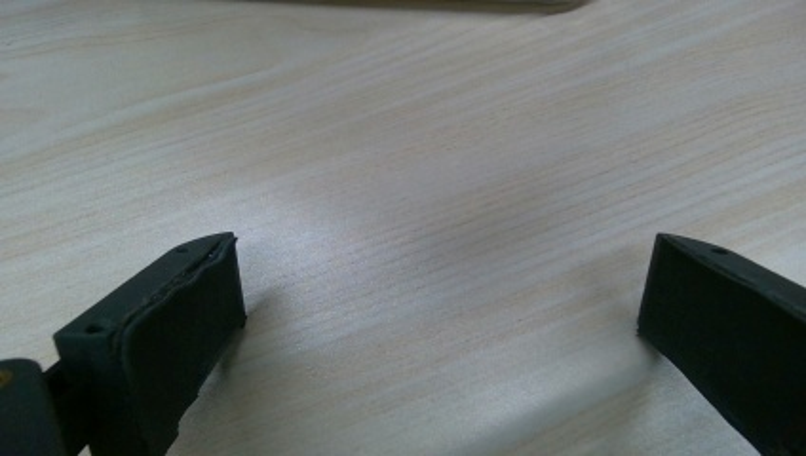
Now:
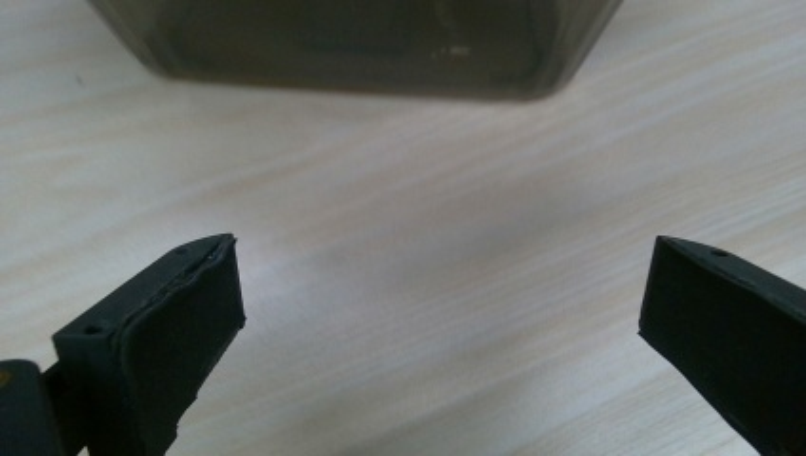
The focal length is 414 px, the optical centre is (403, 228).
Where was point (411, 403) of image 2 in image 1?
[390, 373]
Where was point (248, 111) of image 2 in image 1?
[208, 24]
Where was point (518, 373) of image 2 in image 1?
[532, 337]
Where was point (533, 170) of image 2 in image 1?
[555, 91]
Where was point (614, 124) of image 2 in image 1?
[659, 39]
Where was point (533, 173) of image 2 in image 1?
[555, 95]
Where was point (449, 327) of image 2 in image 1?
[443, 278]
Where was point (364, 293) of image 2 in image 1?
[335, 234]
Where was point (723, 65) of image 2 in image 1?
out of view
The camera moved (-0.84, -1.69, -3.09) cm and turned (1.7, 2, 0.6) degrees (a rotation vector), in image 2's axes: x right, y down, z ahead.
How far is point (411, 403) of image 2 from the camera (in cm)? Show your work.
In image 1: (390, 373)
Lens distortion: small
With the camera's turn undone = (390, 373) rotated by (-1.7, -2, -0.6) degrees = (377, 387)
Shift in x = 377 - 411 = -34 px
Pixels from centre = 377 - 403 = -26 px
Depth = (focal length × move right - pixels from centre × move ahead) / shift = (414 × (-0.84) - (-26) × (-3.09)) / (-34) = (-347.76 - 80.34) / (-34) = -428.1 / (-34) = 12.6 cm
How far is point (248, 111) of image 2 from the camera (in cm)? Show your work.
In image 1: (208, 24)
Lens distortion: small
With the camera's turn undone = (208, 24) rotated by (-1.7, -2, -0.6) degrees = (191, 38)
Shift in y = 38 - 111 = -73 px
Pixels from centre = 38 - 228 = -190 px
Depth = (focal length × move down - pixels from centre × move ahead) / shift = (414 × (-1.69) - (-190) × (-3.09)) / (-73) = (-699.66 - 587.1) / (-73) = -1286.76 / (-73) = 17.6 cm
